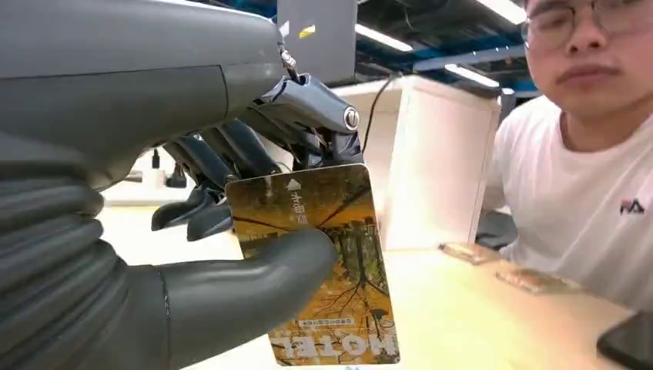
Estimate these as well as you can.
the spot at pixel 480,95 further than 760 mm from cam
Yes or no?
No.

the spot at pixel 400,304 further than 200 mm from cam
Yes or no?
Yes.

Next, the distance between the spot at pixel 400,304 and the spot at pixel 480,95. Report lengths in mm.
About 365 mm.

